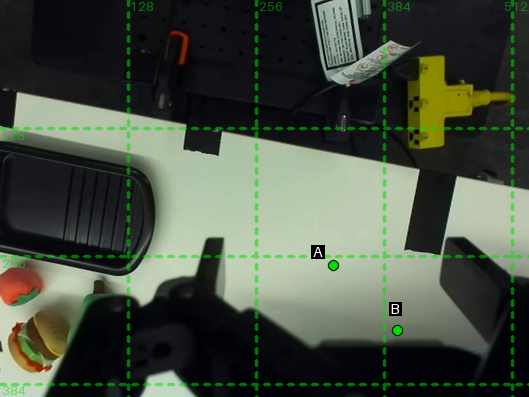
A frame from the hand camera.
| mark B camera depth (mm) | 589 |
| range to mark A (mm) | 575 |
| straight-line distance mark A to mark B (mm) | 135 |
